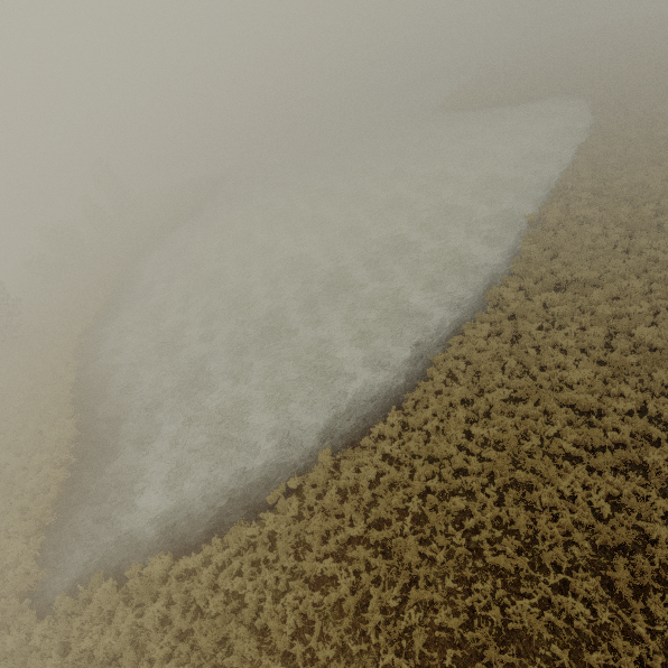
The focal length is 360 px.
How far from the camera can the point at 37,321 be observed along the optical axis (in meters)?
30.7

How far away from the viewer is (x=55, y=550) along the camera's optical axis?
13.5 meters

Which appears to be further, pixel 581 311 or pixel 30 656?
pixel 581 311

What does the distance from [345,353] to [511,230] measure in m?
12.8

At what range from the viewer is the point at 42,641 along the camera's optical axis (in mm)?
10836

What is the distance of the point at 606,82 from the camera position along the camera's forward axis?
34910 mm

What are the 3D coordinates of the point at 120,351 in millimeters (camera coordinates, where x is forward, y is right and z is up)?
(23647, -14112, -1116)

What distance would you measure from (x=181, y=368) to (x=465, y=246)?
1820 centimetres

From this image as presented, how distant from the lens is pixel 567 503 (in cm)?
964

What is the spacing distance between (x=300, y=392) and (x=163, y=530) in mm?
7232

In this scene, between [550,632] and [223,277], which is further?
[223,277]

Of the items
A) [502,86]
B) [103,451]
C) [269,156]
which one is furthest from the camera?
[269,156]

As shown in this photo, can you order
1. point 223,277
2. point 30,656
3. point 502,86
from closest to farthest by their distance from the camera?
point 30,656, point 223,277, point 502,86

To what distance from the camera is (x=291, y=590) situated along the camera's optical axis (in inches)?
402

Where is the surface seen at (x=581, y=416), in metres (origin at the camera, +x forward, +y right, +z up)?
(11.58, 7.94, -2.63)

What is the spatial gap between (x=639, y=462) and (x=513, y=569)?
474 cm

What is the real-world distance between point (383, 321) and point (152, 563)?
13579 millimetres

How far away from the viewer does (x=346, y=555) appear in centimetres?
1047

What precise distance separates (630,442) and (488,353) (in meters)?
4.94
